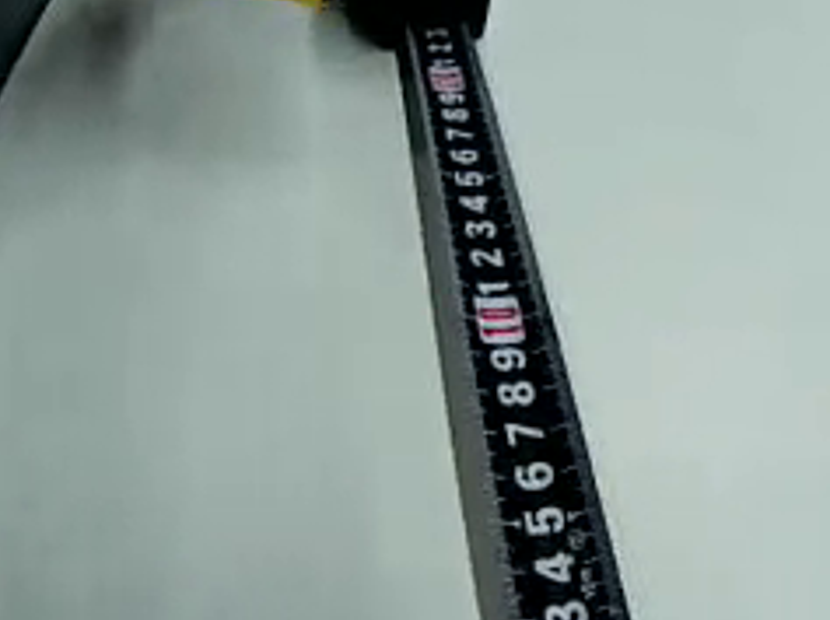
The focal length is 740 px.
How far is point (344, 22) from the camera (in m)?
0.25
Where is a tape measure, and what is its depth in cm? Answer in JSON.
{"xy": [548, 590], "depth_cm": 13.9}
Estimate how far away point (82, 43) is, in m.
0.26
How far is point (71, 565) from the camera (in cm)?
15.3
